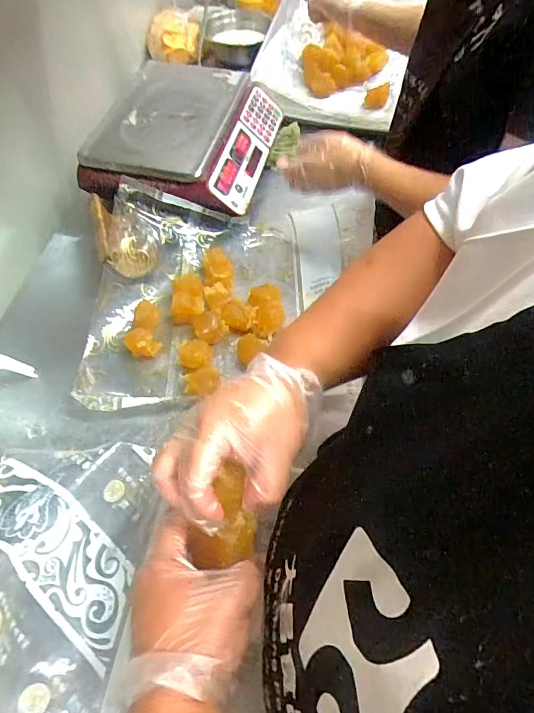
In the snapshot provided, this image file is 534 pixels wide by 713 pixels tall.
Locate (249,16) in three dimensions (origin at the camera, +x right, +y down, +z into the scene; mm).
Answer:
(-53, -1020, 1201)

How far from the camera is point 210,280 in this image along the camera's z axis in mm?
648

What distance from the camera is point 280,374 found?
0.309m

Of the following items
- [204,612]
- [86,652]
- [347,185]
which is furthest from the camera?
[347,185]

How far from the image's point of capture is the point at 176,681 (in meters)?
0.232

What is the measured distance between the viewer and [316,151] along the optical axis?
0.583 m

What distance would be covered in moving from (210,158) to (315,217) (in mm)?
222

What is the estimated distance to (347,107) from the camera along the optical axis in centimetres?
95.6

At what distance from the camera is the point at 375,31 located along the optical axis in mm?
909

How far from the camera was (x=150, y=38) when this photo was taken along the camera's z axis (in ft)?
3.738

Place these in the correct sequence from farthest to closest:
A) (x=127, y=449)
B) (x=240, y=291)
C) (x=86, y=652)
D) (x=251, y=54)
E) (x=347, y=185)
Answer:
1. (x=251, y=54)
2. (x=240, y=291)
3. (x=347, y=185)
4. (x=127, y=449)
5. (x=86, y=652)

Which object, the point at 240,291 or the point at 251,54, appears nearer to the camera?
the point at 240,291

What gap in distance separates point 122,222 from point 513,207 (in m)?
0.599

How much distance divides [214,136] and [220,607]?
0.765 m

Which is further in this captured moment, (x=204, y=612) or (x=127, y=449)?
(x=127, y=449)

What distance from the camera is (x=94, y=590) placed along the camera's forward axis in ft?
1.541

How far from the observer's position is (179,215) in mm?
715

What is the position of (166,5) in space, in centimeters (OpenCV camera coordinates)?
(-28.3, -99.3, 113.3)

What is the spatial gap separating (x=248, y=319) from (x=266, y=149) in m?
0.438

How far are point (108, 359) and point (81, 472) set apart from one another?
0.173m

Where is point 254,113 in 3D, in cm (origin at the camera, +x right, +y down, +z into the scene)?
(-2.6, -51.4, 84.9)

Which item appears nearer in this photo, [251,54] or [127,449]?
[127,449]

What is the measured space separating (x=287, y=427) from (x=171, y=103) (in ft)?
2.863
